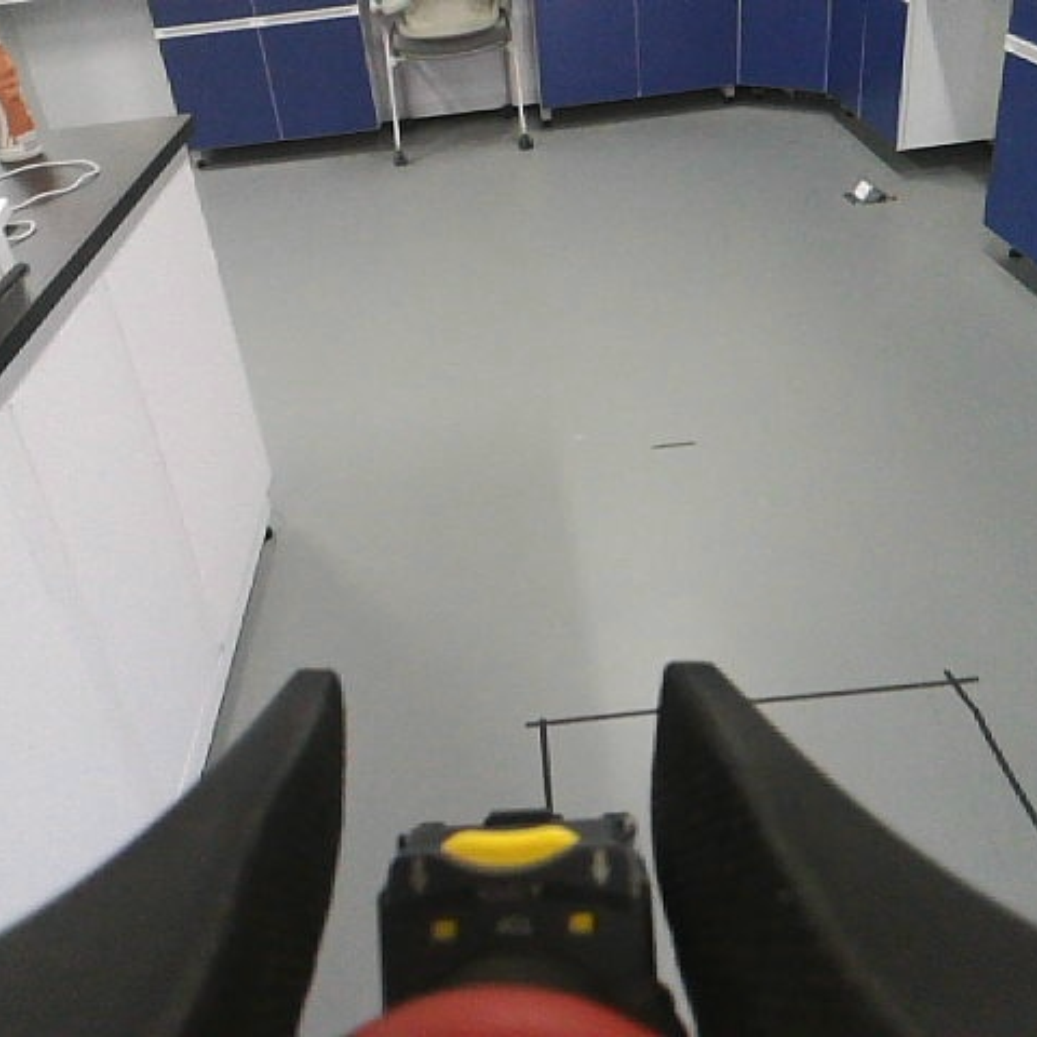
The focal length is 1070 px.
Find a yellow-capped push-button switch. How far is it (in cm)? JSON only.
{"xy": [482, 847], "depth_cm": 10.9}
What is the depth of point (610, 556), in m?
1.83
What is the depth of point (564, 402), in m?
2.32
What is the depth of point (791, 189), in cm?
340.8
